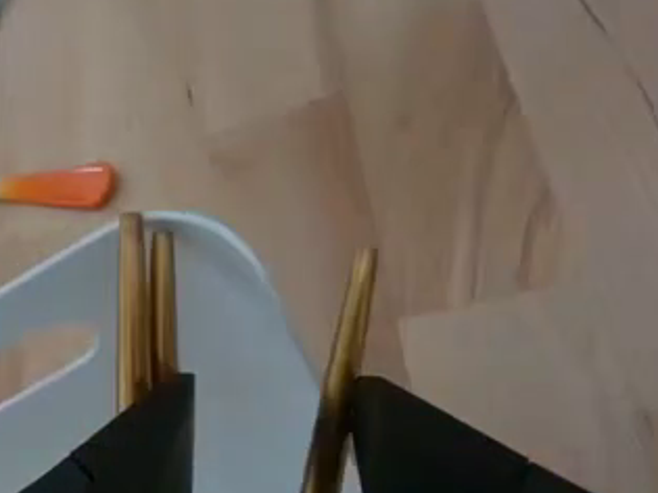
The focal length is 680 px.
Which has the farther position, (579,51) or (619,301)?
(579,51)

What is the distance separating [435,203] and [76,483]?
15.0 centimetres

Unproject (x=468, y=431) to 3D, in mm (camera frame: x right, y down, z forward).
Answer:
(17, 23, 86)

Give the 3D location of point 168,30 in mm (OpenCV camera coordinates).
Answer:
(-62, -82, 256)

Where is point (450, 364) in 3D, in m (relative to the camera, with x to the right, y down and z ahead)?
(0.030, 0.030, 0.178)

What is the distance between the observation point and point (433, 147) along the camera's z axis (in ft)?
0.679

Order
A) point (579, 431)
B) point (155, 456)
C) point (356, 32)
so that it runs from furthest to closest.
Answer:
point (356, 32)
point (579, 431)
point (155, 456)

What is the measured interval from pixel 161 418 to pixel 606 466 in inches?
4.62

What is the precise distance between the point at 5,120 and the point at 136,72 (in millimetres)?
59

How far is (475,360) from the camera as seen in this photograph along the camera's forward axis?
17.7 cm

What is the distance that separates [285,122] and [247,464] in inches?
4.40

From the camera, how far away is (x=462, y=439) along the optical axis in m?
0.083

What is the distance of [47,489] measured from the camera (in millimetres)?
62

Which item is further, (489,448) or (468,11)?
(468,11)

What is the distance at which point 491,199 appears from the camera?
0.643 ft

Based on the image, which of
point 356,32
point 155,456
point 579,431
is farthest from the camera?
point 356,32

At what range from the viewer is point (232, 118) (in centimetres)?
23.0

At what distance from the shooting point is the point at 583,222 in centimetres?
18.7

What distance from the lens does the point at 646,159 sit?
0.191m

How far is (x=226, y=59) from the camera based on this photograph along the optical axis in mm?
242

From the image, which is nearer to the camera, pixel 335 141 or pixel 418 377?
pixel 418 377

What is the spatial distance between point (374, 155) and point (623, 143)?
6.6 cm

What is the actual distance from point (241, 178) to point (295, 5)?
7.0cm
